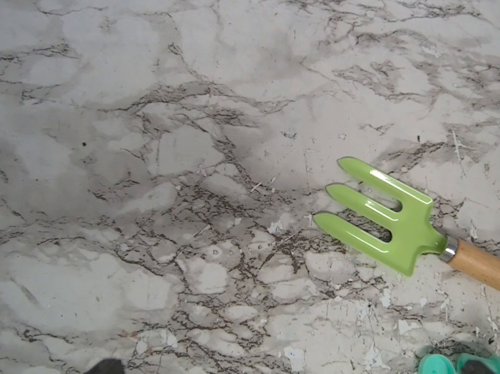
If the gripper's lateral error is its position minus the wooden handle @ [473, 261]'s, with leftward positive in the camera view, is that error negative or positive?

positive

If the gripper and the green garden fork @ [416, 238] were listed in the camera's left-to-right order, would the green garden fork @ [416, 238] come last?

yes

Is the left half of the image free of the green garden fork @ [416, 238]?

yes

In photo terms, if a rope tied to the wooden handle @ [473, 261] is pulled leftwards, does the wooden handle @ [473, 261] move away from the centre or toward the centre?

toward the centre

